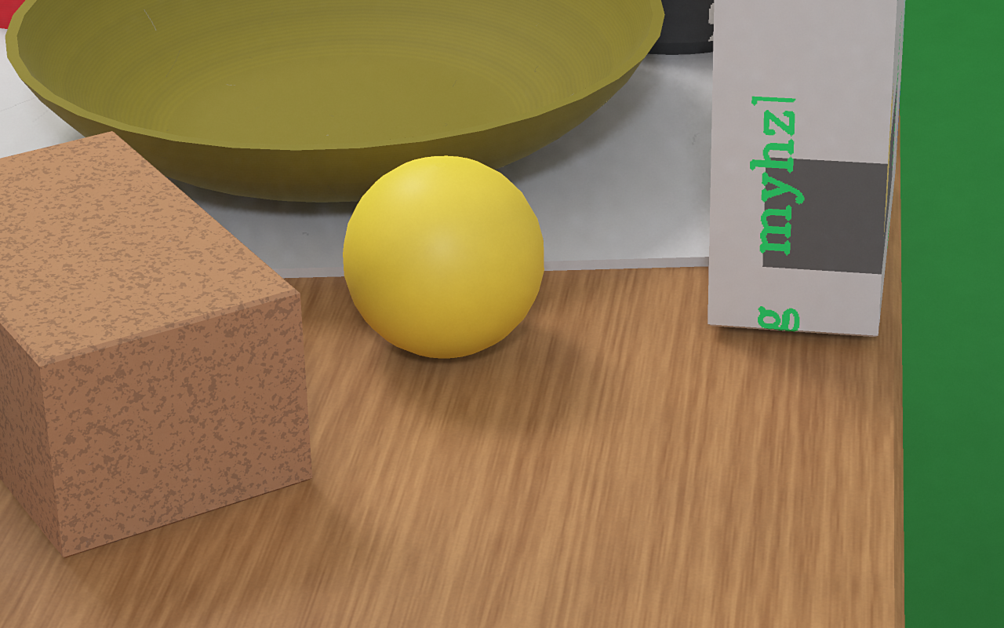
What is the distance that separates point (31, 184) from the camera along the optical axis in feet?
1.761

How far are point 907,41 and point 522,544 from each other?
2.308 metres

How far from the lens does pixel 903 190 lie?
2.397 metres

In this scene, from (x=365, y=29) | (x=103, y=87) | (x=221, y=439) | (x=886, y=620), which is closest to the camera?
(x=886, y=620)

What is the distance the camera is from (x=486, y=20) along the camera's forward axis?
69.5cm

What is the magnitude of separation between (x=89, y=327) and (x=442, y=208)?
0.088 meters

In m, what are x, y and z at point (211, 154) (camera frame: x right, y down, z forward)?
(-0.067, -0.037, 0.575)

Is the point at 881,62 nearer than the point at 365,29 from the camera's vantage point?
Yes

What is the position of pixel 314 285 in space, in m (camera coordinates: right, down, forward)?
(-0.044, -0.007, 0.588)

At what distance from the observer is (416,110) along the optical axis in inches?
26.06

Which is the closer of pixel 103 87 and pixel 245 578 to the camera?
pixel 245 578

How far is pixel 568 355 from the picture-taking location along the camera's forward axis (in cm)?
55.6

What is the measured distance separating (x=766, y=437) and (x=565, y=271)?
0.088 metres

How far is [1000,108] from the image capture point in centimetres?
256.4

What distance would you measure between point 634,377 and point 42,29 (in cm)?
20.2

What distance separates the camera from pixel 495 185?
0.539 m

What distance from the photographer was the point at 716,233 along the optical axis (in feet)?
1.802

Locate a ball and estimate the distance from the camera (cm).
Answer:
(443,257), 52.8 cm
